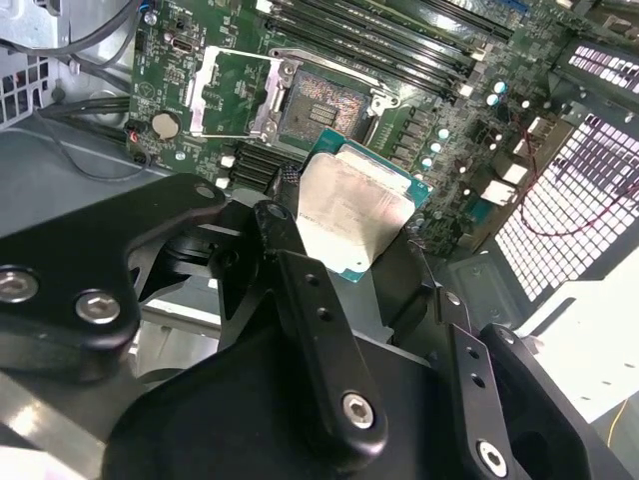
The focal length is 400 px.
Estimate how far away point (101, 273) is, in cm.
6.6
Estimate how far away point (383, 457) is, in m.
0.064
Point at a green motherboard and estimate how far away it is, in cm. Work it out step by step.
Position in the image: (431, 82)
Opposite edges: (132, 128), (520, 128)
Apparent size = 520 − 132 = 388 px
Real size ≈ 29.9 cm
Depth = focal length × real size ÷ apparent size = 400 × 29.9 ÷ 388 = 30.8 cm
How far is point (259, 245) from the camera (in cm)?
10.0
